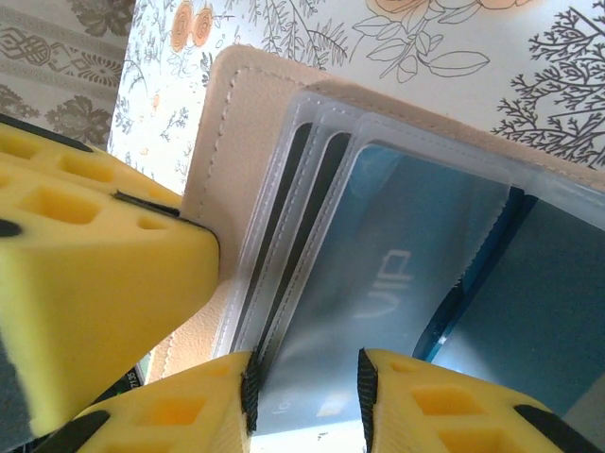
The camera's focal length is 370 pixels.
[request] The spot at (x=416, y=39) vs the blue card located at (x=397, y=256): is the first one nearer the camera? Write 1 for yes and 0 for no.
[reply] 0
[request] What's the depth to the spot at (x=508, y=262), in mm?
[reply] About 96 millimeters from the camera.
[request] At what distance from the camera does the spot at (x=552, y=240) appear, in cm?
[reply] It's 8.8 centimeters away.
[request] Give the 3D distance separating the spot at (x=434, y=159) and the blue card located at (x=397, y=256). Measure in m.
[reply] Best guess: 0.025 meters.
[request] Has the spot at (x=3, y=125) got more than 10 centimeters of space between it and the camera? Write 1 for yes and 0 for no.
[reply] 0
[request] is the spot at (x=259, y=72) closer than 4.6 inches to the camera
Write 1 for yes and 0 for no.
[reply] 1
